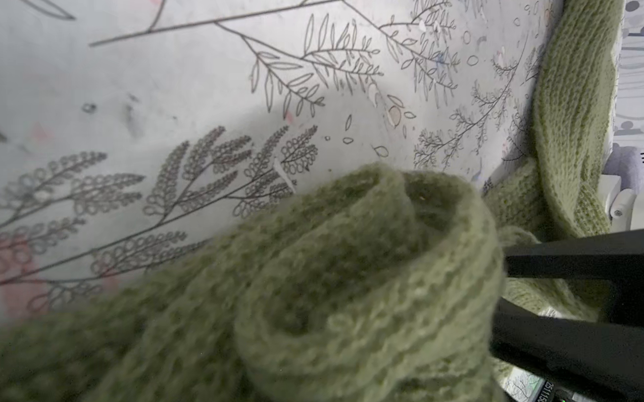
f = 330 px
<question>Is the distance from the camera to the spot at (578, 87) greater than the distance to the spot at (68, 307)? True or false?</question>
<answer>True.</answer>
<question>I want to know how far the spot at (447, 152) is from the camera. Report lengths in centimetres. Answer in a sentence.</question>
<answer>The range from the camera to the spot at (447, 152) is 15.5cm.</answer>
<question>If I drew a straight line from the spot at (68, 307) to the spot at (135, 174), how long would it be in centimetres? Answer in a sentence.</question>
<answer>The 3D distance between the spot at (68, 307) and the spot at (135, 174) comes to 2.7cm.</answer>
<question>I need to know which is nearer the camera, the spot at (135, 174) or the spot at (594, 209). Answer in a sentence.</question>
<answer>Comparing the spot at (135, 174) and the spot at (594, 209), the smaller distance from the camera belongs to the spot at (135, 174).</answer>
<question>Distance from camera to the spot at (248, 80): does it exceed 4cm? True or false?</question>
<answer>True.</answer>
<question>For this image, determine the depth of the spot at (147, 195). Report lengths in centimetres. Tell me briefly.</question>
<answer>From the lens, the spot at (147, 195) is about 7.4cm away.</answer>
